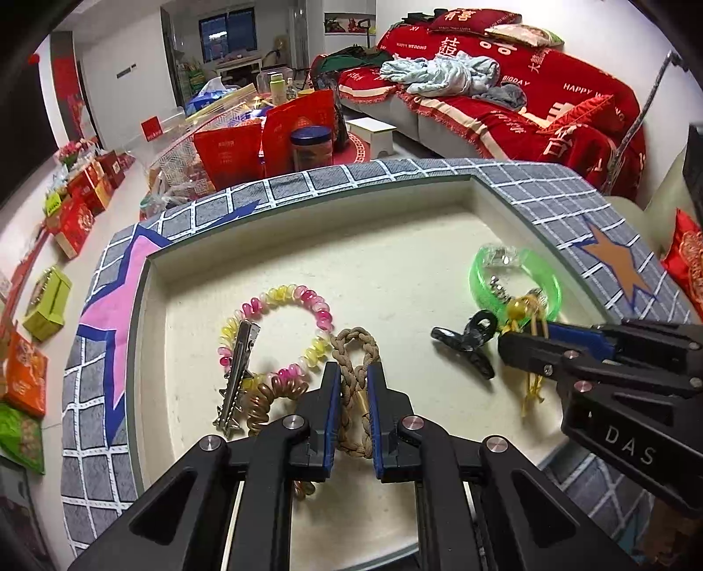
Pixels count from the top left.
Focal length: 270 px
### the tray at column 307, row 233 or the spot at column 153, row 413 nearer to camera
the spot at column 153, row 413

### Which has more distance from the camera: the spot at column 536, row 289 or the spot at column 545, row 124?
the spot at column 545, row 124

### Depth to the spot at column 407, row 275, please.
approx. 7.2 inches

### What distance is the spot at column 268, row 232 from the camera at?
approx. 7.2 inches

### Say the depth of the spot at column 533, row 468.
approx. 2.0 inches

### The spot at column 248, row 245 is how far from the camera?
approx. 7.2 inches

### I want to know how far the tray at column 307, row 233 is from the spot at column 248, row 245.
approx. 1.7 inches

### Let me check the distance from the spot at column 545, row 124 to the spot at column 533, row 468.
approx. 59.7 inches

